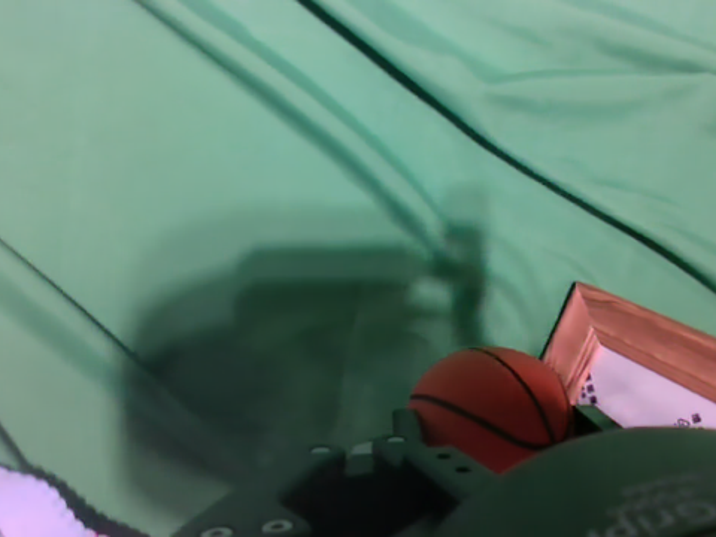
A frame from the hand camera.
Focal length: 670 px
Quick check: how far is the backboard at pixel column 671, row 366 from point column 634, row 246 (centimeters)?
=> Approximately 9.3 centimeters
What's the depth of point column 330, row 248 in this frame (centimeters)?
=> Approximately 39.2 centimeters
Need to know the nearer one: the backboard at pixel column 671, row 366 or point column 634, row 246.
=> The backboard at pixel column 671, row 366
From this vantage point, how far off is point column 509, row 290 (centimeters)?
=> Approximately 41.5 centimeters
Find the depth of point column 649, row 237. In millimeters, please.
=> Approximately 411 millimeters
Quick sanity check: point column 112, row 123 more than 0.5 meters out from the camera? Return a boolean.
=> False
